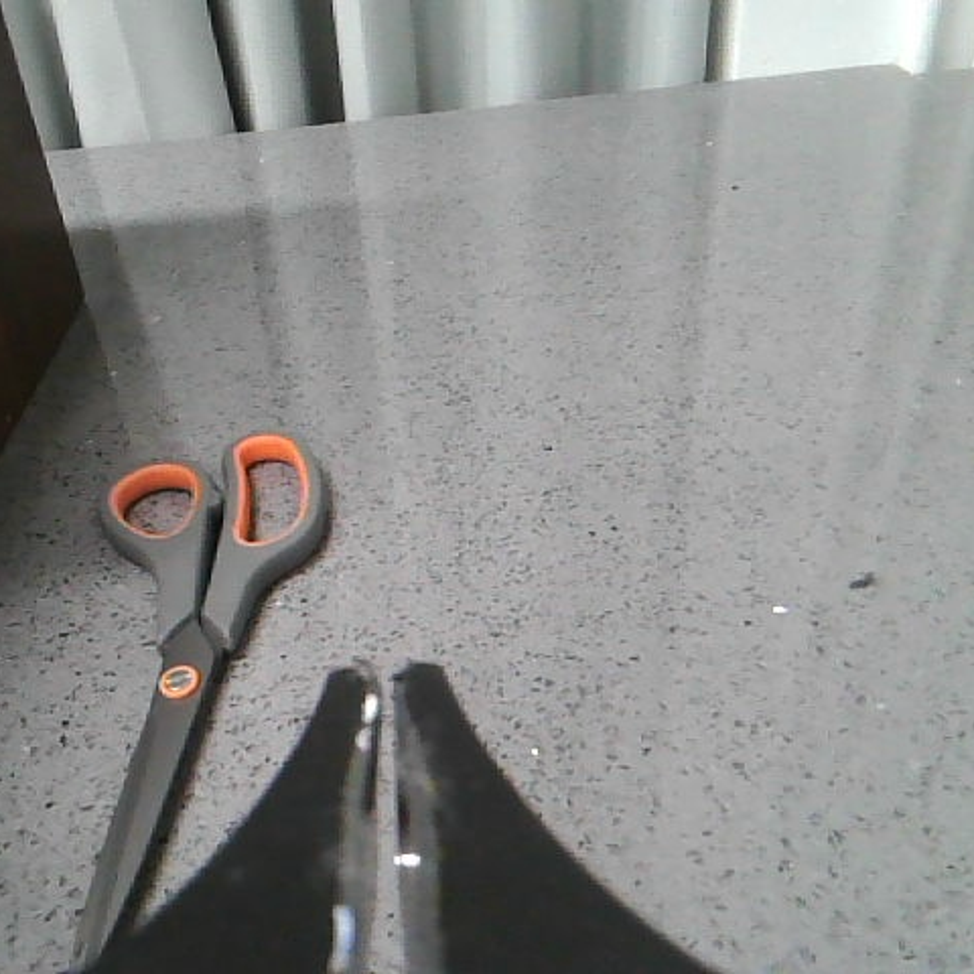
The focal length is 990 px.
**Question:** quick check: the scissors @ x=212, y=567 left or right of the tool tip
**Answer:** left

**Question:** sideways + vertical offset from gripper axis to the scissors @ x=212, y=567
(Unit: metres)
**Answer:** 0.053 left, then 0.070 down

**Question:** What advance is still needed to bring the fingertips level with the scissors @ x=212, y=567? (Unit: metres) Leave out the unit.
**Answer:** 0.186

